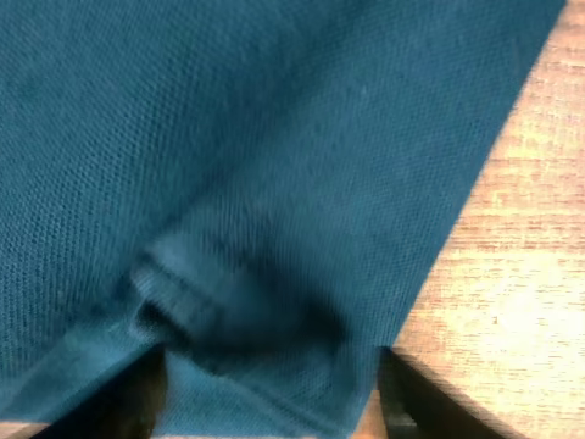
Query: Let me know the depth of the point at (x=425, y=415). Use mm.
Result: around 70 millimetres
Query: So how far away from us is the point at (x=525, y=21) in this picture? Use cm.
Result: around 8.7 centimetres
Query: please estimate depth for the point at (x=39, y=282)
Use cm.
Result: around 9.9 centimetres
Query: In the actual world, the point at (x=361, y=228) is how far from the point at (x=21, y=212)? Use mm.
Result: around 87 millimetres
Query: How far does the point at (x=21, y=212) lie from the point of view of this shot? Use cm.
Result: around 9.6 centimetres
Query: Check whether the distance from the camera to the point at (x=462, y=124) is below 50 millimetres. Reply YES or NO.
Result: NO
